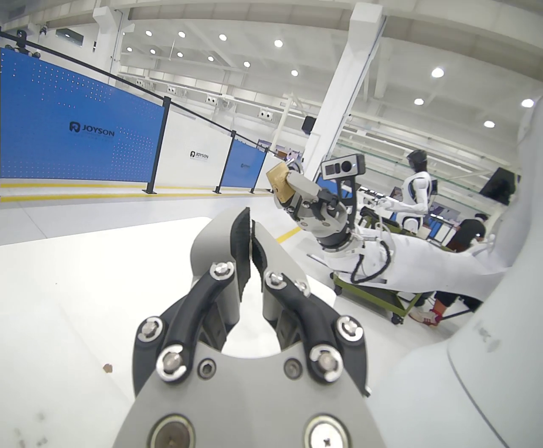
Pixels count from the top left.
Report the depth value at the lock near (279, 182). Reply in plain English. Roughly 252 mm.
is point (258, 205) nearer to camera compared to point (96, 361) No
Give me the depth of point (93, 116). Reply in plain English. 1714 mm.
In this picture, how far from the camera is point (299, 218)? Reply in plain English. Somewhere near 306 mm.
What's the depth to point (122, 323)? Reply in plain English. 319 mm, roughly.
Is point (281, 229) in excess of 2000 mm from the lens? Yes
From the camera's point of view, is point (354, 291) more than 800 mm away? Yes
